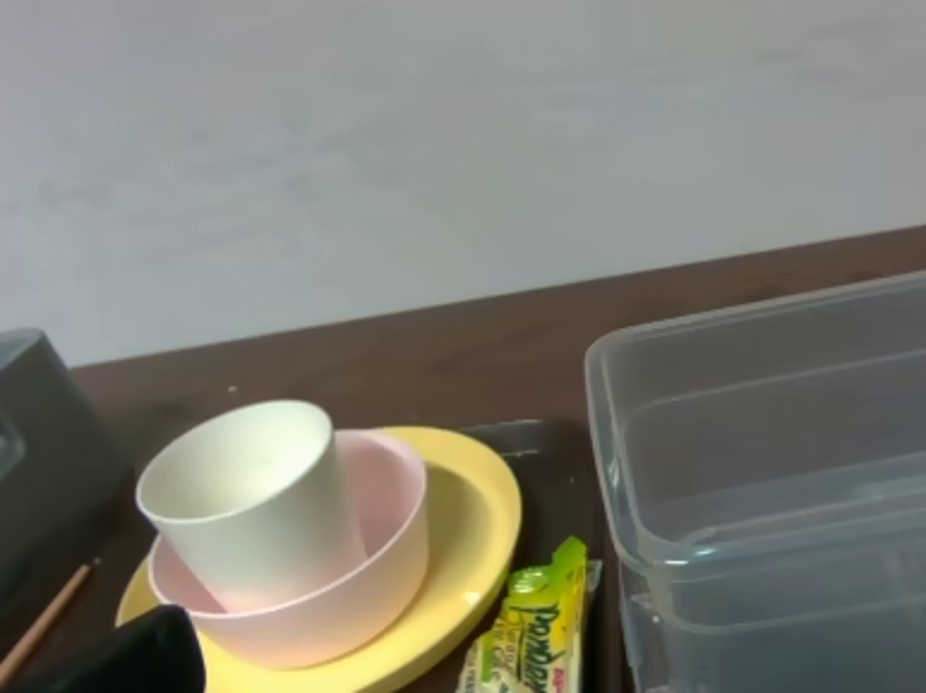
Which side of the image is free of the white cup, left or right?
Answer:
right
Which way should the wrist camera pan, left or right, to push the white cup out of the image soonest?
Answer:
right
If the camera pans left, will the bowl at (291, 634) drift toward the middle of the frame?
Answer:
yes
